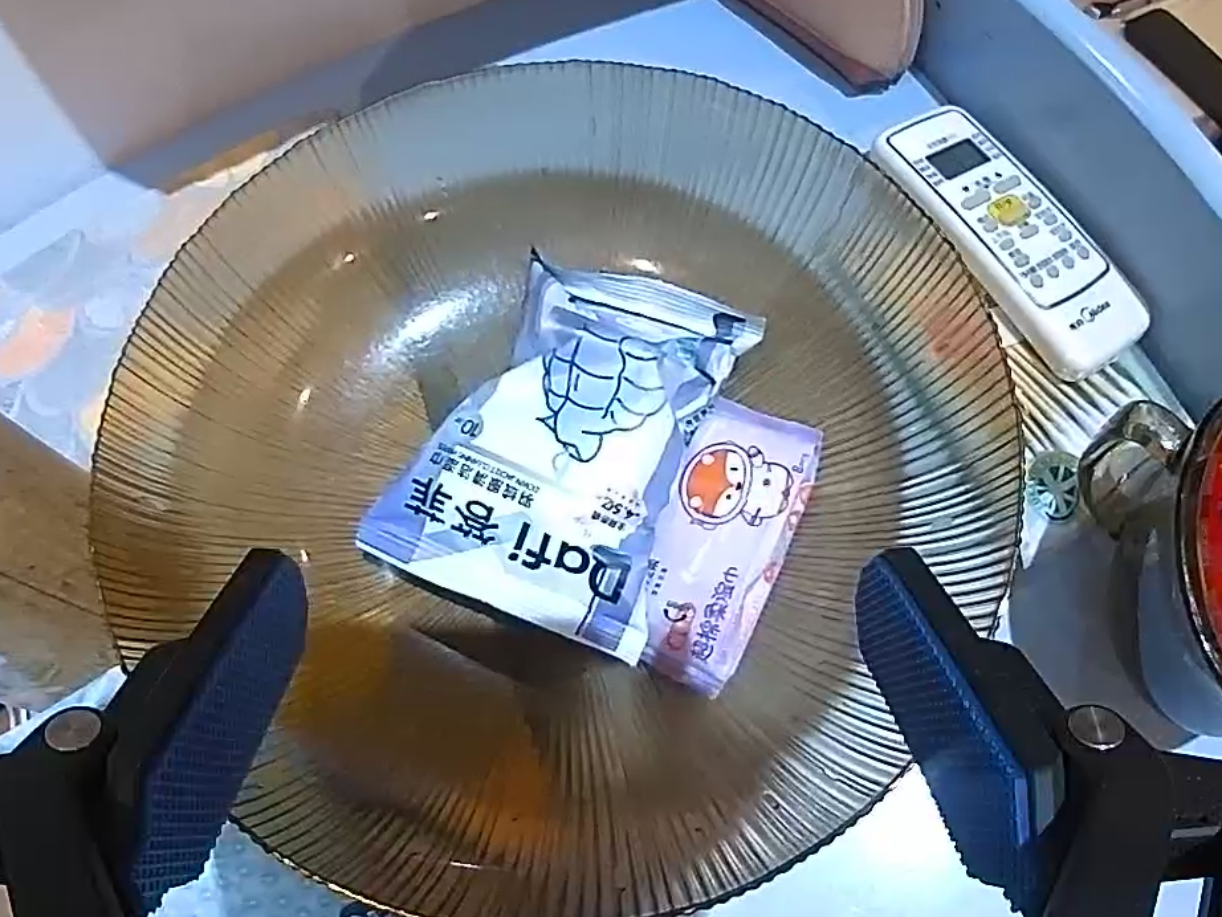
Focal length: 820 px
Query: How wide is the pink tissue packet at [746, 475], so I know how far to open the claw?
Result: I'd estimate 4.0 cm.
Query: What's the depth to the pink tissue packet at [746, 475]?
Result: Its depth is about 24.2 cm.
